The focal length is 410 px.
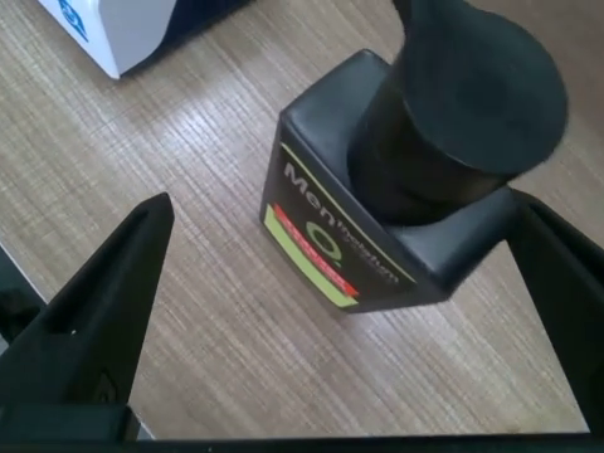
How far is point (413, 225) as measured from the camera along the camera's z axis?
0.323ft

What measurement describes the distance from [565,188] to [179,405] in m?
0.228

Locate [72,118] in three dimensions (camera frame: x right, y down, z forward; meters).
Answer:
(-0.110, -0.051, 0.194)

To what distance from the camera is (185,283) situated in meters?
0.186

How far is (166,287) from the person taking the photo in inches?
7.23

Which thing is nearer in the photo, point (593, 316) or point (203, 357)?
point (593, 316)

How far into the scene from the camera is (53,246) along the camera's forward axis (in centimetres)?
18.0

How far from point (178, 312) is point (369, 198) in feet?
0.398

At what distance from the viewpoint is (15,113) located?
0.625 feet

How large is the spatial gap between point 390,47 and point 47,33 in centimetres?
17.9

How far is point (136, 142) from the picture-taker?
19.6 cm

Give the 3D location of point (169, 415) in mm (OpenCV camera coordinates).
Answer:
(-56, 80, 172)

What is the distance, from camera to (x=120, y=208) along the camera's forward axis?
18.8 cm

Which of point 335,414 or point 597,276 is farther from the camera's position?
point 335,414

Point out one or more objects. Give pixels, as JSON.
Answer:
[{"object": "bottle", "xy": [404, 189]}]

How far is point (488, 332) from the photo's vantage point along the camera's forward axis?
20.2cm
